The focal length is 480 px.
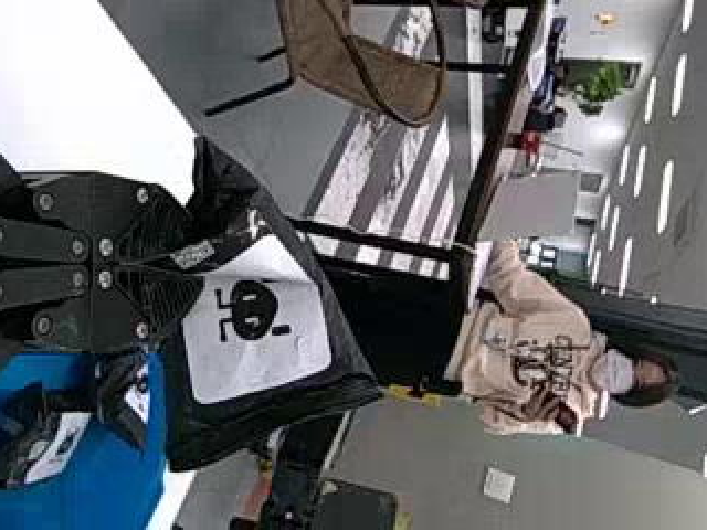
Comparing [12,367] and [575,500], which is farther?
[575,500]

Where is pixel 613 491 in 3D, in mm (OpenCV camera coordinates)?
(1177, 1029, 2157)

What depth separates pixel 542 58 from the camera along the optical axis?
1.86m

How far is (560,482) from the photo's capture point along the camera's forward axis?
2252mm

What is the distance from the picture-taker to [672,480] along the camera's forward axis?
2082 mm

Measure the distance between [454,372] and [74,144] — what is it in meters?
1.48

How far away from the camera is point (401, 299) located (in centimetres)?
174.7

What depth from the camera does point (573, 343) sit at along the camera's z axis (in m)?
1.60

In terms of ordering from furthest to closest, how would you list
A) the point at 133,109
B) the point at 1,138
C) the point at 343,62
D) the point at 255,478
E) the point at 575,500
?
1. the point at 255,478
2. the point at 575,500
3. the point at 343,62
4. the point at 133,109
5. the point at 1,138

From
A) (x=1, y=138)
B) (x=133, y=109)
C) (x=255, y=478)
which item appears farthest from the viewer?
(x=255, y=478)

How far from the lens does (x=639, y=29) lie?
25.738ft

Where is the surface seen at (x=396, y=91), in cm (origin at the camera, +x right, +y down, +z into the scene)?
(13.0, -52.5, 144.0)

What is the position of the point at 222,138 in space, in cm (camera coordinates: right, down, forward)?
(-47.3, -45.8, 171.4)

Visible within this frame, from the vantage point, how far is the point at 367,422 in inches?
105.99

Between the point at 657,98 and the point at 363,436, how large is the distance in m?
8.24

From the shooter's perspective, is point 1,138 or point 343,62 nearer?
point 1,138

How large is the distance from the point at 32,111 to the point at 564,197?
127.7 cm

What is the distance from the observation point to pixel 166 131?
493mm

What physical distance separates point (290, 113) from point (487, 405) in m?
1.45

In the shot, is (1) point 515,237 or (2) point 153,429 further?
(1) point 515,237

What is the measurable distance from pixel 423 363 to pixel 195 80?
48.52 inches

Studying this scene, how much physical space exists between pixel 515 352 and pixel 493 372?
100 mm

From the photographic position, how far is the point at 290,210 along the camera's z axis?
7.422ft
